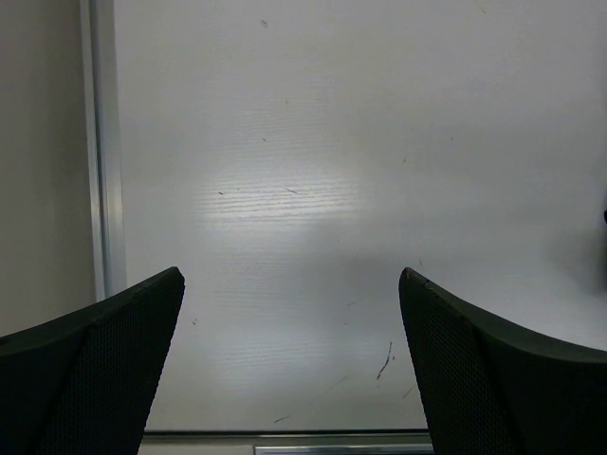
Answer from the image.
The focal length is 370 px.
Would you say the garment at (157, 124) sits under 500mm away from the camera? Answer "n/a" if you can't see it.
n/a
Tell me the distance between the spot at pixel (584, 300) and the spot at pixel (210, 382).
distance from the spot at pixel (584, 300) to the spot at pixel (210, 382) is roughly 383mm
